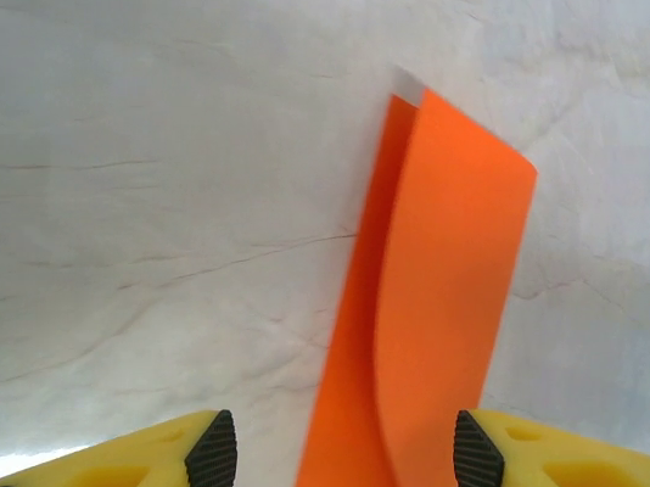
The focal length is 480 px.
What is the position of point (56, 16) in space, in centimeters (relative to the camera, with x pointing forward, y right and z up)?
(11.3, -6.3, 5.3)

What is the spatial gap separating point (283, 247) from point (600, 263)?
0.716 feet

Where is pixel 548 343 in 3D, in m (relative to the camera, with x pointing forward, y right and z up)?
(0.255, 0.122, -0.055)

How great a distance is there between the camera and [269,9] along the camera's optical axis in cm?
14.3

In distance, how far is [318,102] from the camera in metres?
0.156

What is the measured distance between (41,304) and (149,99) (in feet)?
0.191

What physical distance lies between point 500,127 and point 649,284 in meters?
0.204

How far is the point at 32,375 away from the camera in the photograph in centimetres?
11.8

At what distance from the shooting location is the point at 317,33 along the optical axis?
153mm

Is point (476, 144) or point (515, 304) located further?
point (515, 304)

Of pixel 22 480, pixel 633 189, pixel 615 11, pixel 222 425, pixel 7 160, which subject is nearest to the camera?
pixel 22 480

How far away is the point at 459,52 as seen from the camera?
0.191 m

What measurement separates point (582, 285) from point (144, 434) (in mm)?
262

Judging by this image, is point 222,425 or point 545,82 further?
point 545,82

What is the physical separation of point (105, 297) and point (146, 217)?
0.077 ft

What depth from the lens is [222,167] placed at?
0.140 m

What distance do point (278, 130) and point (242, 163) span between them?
16 millimetres

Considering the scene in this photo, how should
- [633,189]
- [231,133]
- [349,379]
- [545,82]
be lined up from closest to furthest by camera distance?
[231,133]
[349,379]
[545,82]
[633,189]

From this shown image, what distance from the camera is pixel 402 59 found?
17.4 centimetres

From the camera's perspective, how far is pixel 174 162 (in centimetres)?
13.2

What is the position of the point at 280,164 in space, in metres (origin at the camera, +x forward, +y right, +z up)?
(0.151, -0.014, 0.025)

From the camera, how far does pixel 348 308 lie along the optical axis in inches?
6.80

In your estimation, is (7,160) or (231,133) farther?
(231,133)
